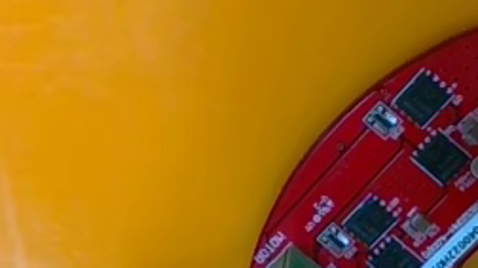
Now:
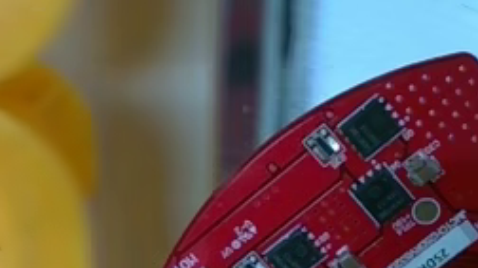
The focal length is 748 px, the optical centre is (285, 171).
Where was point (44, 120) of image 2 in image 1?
out of view
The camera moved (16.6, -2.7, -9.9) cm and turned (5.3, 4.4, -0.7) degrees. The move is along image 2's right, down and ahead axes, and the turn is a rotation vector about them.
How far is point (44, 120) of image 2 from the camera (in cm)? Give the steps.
Same point in image 1: out of view, so can't triangulate
Depth by eye ≈ 14.7 cm
